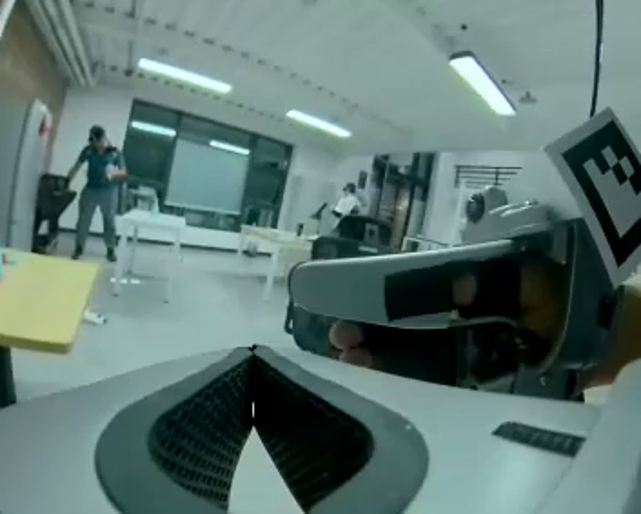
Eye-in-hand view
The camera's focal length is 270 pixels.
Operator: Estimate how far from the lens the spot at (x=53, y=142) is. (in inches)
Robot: 105.1 inches
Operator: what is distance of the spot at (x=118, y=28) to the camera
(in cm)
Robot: 172.3 centimetres
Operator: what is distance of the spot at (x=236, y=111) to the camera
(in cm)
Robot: 432.1 centimetres
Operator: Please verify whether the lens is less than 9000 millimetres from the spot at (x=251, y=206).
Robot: Yes
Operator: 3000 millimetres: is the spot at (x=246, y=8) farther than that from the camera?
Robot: No
